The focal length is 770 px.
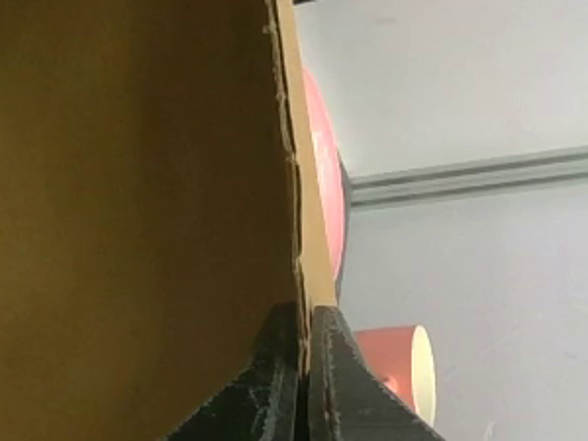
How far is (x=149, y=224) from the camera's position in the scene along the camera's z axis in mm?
167

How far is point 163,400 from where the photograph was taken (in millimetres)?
167

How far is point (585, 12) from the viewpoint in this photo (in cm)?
68.9

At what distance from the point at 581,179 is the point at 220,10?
2.352ft

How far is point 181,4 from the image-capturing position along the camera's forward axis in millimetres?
165

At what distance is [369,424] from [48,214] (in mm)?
106

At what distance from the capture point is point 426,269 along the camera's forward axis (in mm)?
797

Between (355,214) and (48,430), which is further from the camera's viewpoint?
(355,214)

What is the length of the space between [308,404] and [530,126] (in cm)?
75.3

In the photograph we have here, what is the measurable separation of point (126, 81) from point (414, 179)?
2.365 ft

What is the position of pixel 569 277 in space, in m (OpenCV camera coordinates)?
(0.267, 0.055, 0.736)

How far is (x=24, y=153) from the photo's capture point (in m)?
0.169

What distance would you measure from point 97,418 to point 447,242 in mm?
677

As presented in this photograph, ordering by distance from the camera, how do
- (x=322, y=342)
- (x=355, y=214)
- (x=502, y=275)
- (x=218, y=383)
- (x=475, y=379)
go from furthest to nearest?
(x=355, y=214) → (x=502, y=275) → (x=475, y=379) → (x=218, y=383) → (x=322, y=342)

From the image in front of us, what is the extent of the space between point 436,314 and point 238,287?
615mm

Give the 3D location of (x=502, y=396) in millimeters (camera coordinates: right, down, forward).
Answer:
(185, 156, 676)

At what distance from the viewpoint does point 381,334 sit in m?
0.597

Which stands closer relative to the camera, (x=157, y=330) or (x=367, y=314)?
(x=157, y=330)

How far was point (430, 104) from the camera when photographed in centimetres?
79.8

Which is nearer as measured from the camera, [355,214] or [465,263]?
[465,263]

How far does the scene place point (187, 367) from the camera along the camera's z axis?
16.7cm

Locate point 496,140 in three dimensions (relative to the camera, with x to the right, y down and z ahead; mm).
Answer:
(219, -86, 818)

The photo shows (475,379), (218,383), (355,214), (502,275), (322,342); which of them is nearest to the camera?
(322,342)
